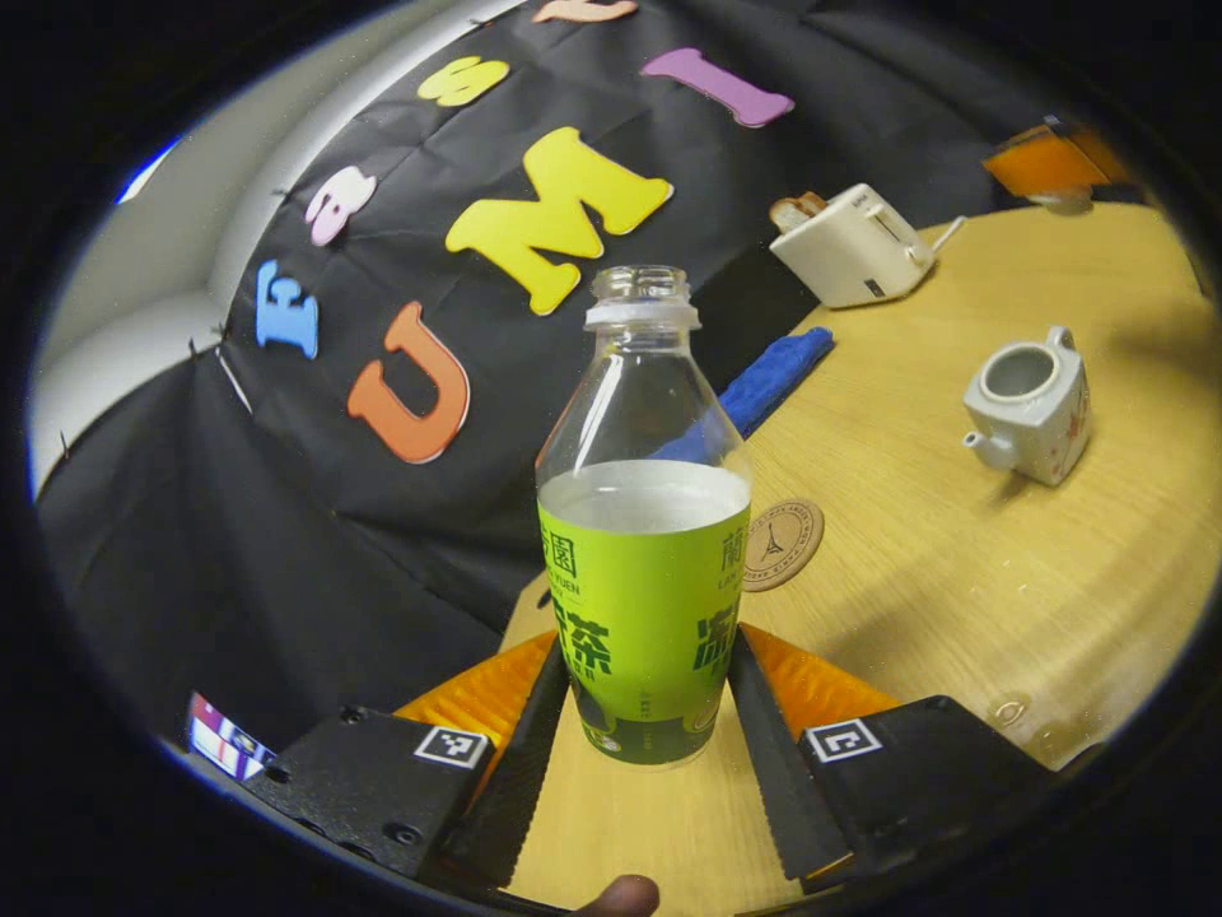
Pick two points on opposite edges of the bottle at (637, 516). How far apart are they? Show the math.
Real size ≈ 5.2 cm
Edges: (540, 516), (747, 516)
Apparent size = 747 - 540 = 207 px
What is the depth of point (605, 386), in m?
0.096
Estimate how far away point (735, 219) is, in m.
0.520
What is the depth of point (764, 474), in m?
0.362
